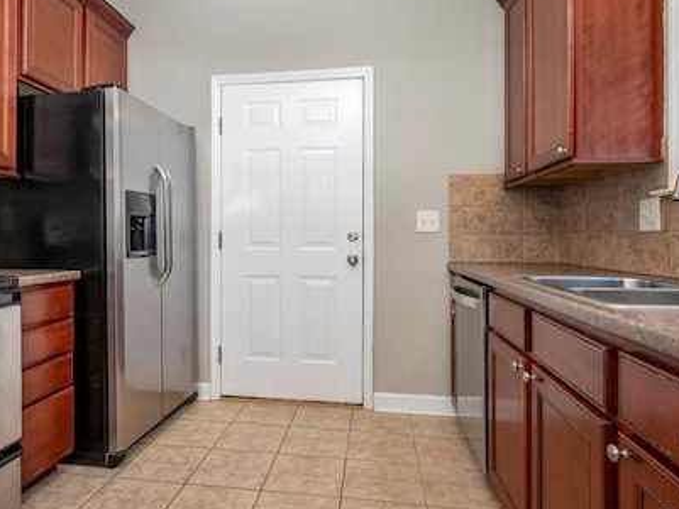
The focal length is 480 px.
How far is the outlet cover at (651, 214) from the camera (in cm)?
180.6
